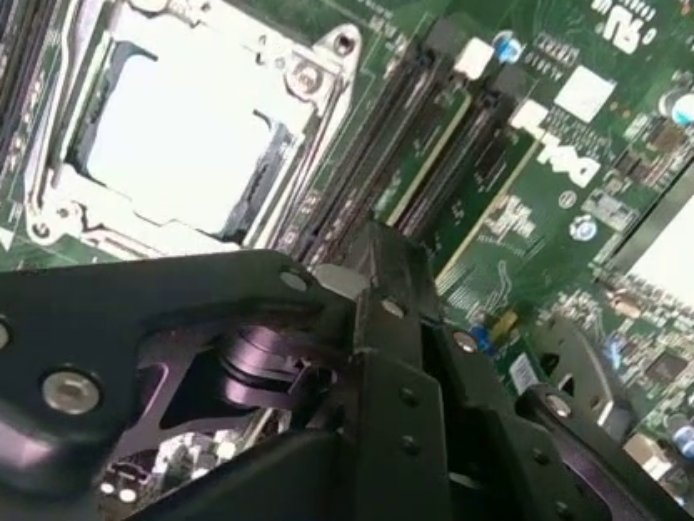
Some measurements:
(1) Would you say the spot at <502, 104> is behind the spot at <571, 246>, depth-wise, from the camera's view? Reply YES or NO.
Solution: NO
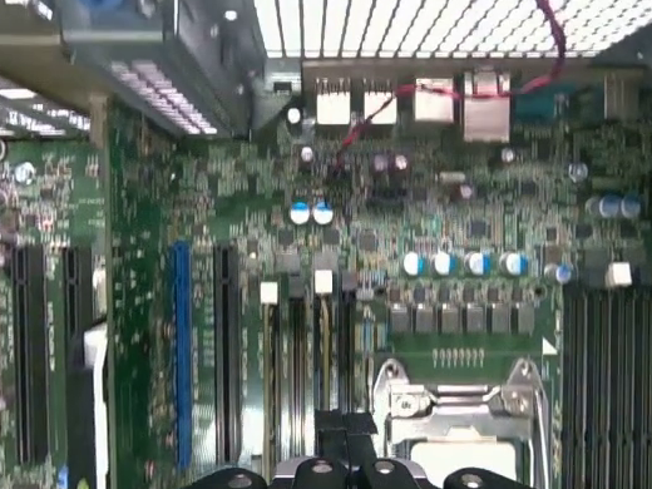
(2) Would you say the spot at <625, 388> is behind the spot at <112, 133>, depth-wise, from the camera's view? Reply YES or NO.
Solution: YES
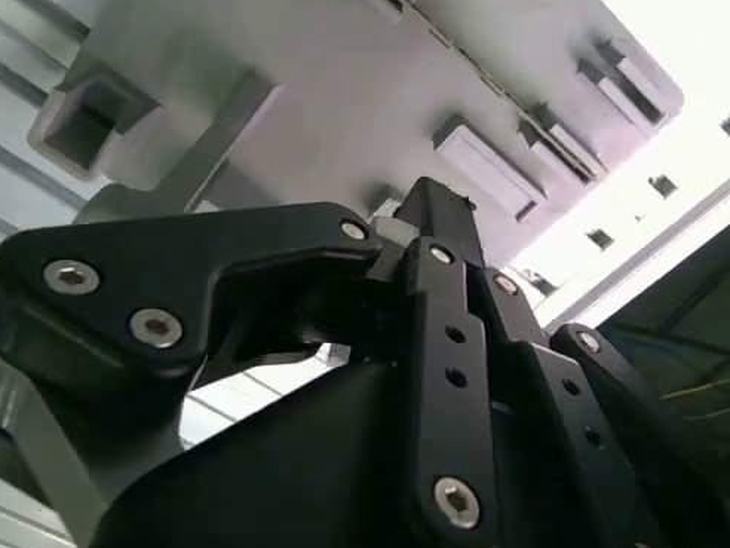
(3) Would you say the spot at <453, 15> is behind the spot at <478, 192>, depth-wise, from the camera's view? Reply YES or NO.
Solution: NO
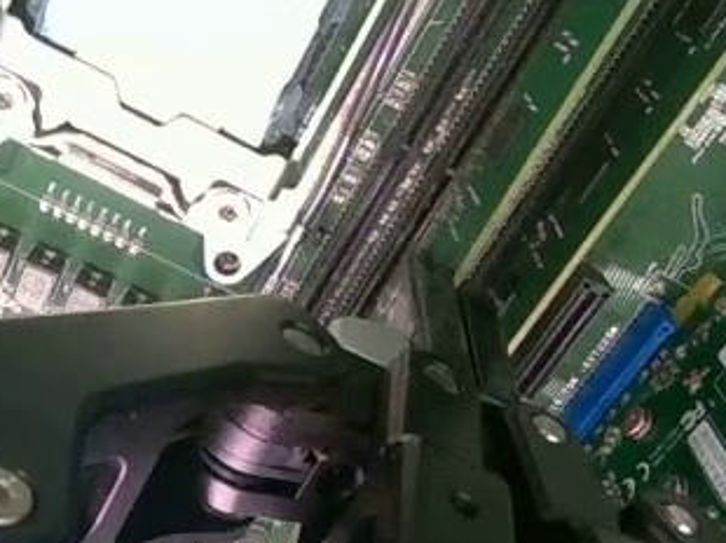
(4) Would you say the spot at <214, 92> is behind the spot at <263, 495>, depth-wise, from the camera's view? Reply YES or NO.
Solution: YES
